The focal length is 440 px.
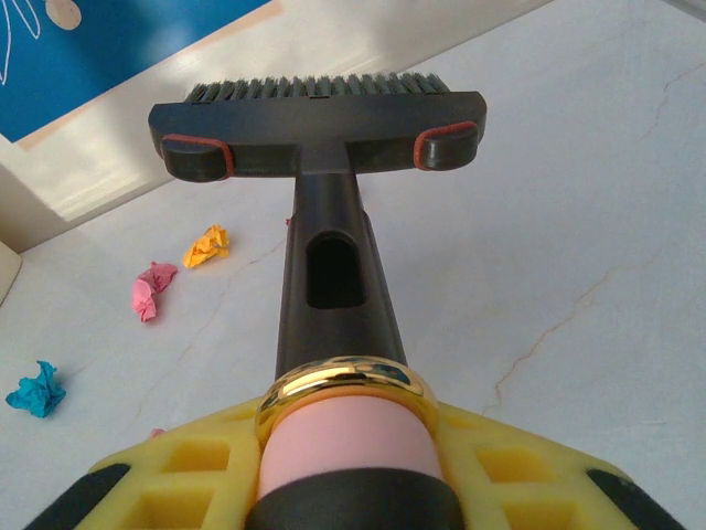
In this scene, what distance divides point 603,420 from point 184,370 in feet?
1.00

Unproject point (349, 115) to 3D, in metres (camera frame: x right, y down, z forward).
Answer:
(-0.001, -0.060, 0.174)

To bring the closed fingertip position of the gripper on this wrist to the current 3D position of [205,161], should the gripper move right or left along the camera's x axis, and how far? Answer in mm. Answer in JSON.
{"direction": "left", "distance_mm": 54}

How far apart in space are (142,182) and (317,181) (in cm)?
61.0

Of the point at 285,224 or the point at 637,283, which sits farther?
the point at 285,224

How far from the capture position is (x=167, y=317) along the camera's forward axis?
418 mm

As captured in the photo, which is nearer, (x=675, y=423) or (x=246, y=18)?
(x=675, y=423)

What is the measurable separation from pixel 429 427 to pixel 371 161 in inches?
4.56

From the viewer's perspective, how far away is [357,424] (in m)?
0.06

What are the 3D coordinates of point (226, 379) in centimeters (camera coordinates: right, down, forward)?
(-9.7, 8.9, 33.9)

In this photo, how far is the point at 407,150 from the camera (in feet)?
0.54

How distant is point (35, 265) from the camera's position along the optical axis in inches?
24.37

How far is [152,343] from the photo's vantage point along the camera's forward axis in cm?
40.3

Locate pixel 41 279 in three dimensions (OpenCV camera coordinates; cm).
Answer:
(-42.1, 2.0, 58.4)

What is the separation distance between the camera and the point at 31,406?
39.0cm

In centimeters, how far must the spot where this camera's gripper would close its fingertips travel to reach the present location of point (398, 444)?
3.6

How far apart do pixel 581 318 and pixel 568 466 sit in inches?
8.65

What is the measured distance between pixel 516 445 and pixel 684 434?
0.19 meters

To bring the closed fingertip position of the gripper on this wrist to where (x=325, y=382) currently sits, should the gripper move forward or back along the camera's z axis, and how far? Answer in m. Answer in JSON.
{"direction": "back", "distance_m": 0.030}

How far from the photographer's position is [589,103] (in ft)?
1.20

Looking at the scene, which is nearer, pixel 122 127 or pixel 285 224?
pixel 285 224

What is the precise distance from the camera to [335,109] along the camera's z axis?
17.8 cm

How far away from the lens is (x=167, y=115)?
0.588 feet

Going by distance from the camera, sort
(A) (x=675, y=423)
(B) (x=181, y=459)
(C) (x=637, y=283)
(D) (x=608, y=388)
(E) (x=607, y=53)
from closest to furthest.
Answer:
(B) (x=181, y=459)
(A) (x=675, y=423)
(D) (x=608, y=388)
(C) (x=637, y=283)
(E) (x=607, y=53)

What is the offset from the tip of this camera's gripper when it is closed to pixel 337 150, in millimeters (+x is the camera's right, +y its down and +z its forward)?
(-6, -73, 55)

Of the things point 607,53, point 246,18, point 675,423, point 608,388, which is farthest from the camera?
point 246,18
